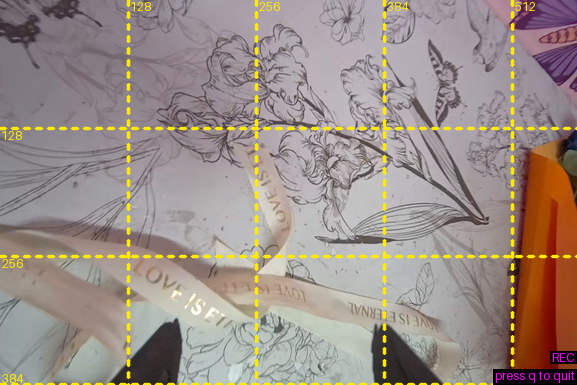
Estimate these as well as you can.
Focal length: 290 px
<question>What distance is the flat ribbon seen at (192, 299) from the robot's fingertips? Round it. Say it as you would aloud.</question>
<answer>Eleven centimetres.</answer>
